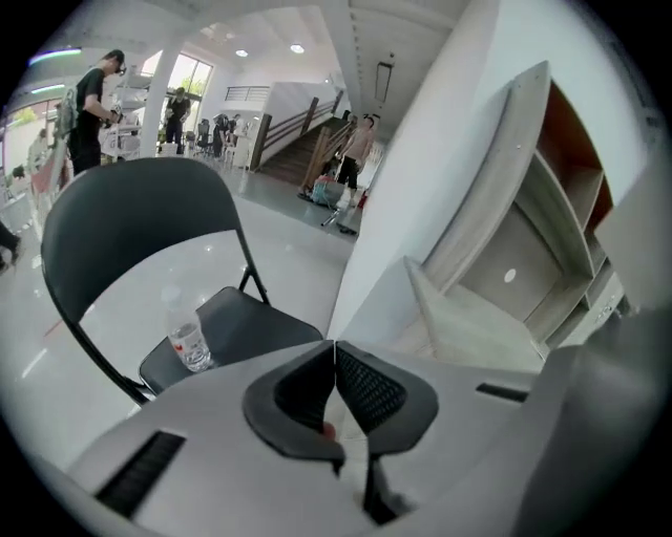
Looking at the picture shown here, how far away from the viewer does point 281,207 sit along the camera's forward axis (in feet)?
5.700

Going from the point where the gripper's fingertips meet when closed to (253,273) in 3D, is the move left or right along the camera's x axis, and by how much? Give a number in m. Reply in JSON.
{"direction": "left", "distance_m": 0.263}

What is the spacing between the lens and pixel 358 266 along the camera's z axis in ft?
2.907

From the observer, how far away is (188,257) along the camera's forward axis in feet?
3.495

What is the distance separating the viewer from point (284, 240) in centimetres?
167.8

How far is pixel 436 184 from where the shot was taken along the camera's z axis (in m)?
0.312

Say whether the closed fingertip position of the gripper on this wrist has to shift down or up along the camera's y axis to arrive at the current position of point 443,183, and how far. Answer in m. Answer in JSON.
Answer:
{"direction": "up", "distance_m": 0.247}

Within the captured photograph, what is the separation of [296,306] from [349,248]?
2.632ft

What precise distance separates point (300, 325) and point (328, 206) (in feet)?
7.311

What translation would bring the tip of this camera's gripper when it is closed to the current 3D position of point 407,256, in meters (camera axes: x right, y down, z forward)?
(0.191, -0.078, 0.294)

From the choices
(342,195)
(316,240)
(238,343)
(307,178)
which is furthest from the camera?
(307,178)

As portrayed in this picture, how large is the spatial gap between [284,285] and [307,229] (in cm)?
66.0

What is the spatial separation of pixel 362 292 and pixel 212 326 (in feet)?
1.624

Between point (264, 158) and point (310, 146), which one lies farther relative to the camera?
point (310, 146)

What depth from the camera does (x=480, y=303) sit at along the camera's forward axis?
335mm

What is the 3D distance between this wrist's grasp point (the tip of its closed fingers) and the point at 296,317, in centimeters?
98.8

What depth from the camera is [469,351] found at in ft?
0.559

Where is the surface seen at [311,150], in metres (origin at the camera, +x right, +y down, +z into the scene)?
(-0.604, -3.068, 3.648)

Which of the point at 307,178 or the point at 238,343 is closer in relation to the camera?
the point at 238,343

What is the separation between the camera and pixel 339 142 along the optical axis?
3.682m

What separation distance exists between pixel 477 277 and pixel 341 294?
2.613ft

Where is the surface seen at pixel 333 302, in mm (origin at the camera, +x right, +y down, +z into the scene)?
(-6, 290, 1214)

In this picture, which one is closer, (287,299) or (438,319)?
(438,319)

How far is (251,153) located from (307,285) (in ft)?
11.364

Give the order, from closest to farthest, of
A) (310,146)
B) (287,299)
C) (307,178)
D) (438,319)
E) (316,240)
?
(438,319) → (287,299) → (316,240) → (307,178) → (310,146)

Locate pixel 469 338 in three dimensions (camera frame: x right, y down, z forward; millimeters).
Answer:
(220, 118, 196)

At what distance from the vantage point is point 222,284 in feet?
3.331
